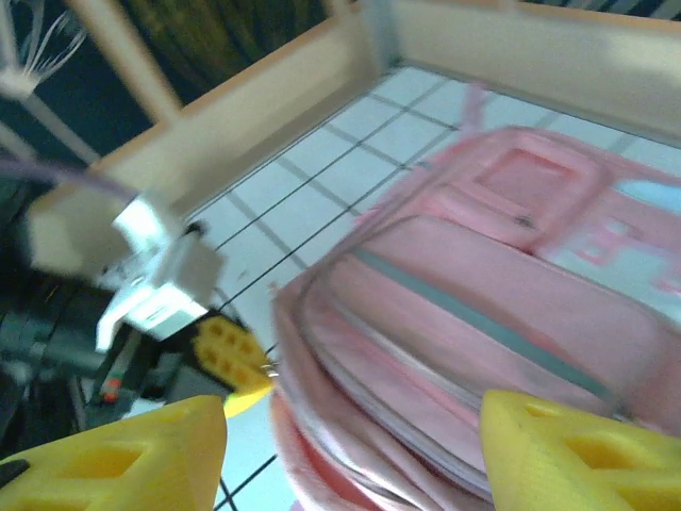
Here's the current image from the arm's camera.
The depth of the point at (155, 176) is sixty-nine centimetres.
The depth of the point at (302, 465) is twenty-seven centimetres.
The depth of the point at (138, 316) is twenty centimetres.
